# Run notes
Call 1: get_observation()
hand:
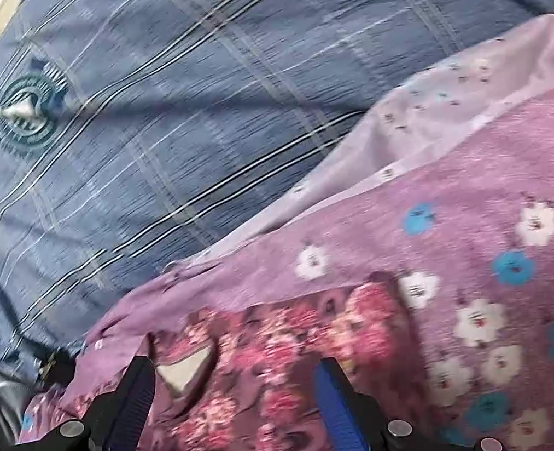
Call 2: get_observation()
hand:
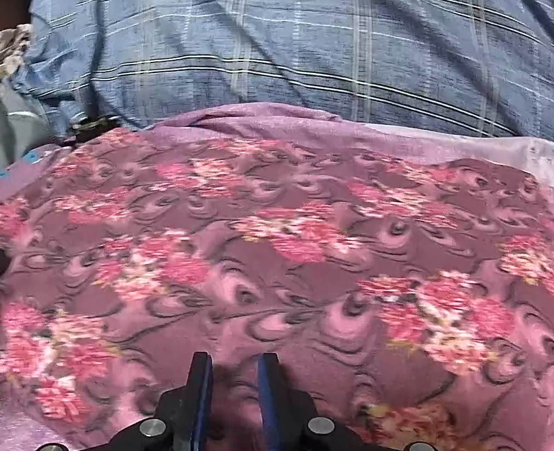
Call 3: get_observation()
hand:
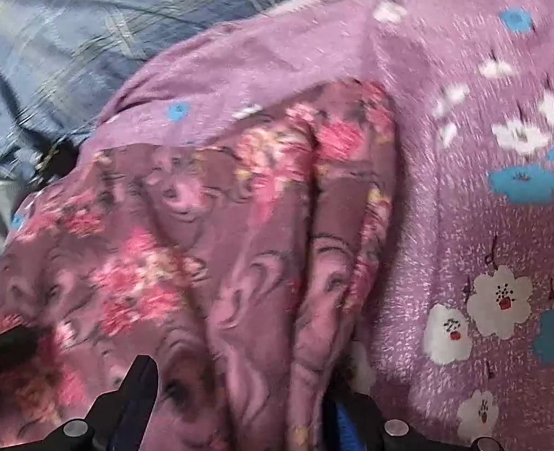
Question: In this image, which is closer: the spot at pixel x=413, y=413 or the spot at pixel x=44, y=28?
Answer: The spot at pixel x=413, y=413

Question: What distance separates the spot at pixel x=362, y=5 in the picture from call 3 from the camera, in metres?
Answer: Around 0.194 m

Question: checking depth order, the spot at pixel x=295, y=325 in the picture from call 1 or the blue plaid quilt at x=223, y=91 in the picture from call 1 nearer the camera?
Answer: The spot at pixel x=295, y=325 in the picture from call 1

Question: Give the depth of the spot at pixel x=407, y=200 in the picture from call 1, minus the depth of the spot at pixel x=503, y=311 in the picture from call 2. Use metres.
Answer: 0.077 m

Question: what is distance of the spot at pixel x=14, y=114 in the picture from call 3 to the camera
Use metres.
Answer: Around 0.371 m

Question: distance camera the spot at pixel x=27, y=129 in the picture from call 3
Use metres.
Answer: Around 0.390 m

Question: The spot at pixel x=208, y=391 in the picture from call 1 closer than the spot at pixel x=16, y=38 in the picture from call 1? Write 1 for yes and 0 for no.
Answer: 1

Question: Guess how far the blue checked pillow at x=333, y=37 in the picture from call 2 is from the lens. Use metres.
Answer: Around 0.352 m

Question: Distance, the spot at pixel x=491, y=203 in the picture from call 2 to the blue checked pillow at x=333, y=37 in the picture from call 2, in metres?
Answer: Around 0.256 m

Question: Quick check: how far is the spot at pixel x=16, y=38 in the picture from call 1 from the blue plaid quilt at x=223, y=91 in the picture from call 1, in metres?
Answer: Around 0.292 m

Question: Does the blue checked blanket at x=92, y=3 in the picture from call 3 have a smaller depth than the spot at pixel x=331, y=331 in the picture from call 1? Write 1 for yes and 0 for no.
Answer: 0

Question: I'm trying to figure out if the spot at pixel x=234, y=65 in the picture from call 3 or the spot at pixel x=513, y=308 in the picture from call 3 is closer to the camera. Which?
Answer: The spot at pixel x=513, y=308 in the picture from call 3

